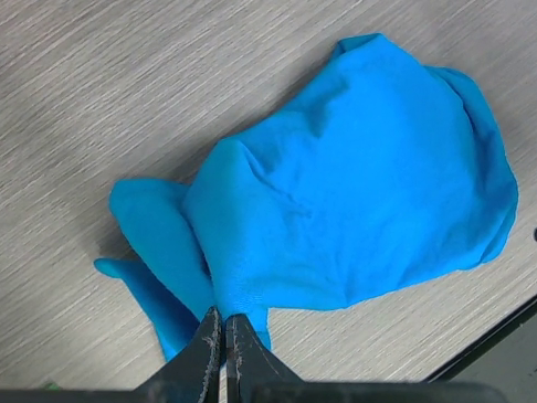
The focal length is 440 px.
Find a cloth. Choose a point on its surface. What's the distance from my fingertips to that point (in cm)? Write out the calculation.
Where the fingertips would meet: pixel (226, 316), depth ≈ 14.9 cm
Cloth: pixel (371, 189), depth ≈ 32.5 cm
Forward = object depth - fingertip depth = 32.5 - 14.9 = 17.6 cm
Right of the fingertips ≈ 10.5 cm
Down from the fingertips ≈ -7.3 cm
Total distance = sqrt(forward^2 + right^2 + down^2) = sqrt(17.6^2 + 10.5^2 + (-7.3)^2) = 21.8 cm
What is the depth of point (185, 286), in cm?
28.5
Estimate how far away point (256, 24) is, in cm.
31.6
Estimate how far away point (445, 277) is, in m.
0.41
